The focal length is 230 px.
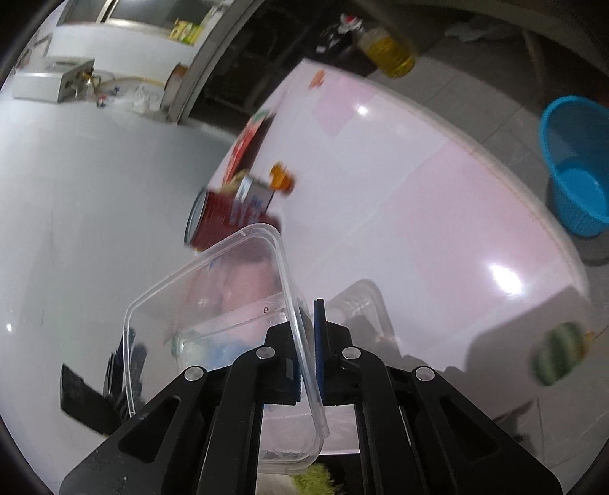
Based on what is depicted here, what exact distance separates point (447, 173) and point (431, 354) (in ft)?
0.296

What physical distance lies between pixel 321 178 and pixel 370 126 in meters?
0.058

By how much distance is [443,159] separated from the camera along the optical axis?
0.349 feet

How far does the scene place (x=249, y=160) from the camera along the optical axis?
0.350 metres

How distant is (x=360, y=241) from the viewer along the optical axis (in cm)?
14.0

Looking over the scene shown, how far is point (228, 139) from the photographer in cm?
114.4

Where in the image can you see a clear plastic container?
(213, 305)

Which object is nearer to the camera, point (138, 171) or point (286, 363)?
point (286, 363)

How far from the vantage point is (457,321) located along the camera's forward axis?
3.33 inches

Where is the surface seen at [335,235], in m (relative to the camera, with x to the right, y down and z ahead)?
(0.016, -0.010, 0.158)

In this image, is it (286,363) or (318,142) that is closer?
(286,363)

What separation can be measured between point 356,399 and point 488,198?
10.1 centimetres

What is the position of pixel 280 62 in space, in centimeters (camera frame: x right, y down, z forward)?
(-18.8, -112.0, 105.5)

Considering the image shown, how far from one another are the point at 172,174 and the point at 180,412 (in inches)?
37.68

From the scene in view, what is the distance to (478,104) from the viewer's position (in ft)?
1.581

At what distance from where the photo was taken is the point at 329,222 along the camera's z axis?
0.166 metres

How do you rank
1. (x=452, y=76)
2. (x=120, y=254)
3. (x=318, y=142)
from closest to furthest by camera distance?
(x=318, y=142), (x=120, y=254), (x=452, y=76)

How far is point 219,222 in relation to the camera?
0.215 meters
